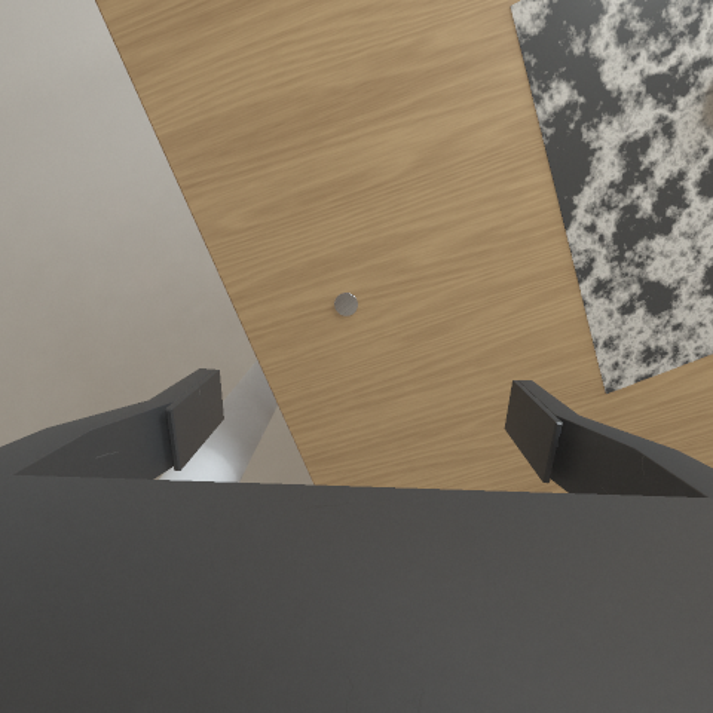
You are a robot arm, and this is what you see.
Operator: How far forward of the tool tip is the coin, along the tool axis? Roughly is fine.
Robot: approximately 230 mm
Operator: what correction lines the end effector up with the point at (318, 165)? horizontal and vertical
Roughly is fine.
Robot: 44 mm to the left, 121 mm up
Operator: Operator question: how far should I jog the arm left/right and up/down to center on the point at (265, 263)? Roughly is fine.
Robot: 99 mm to the left, 38 mm up
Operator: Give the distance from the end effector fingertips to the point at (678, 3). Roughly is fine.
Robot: approximately 407 mm
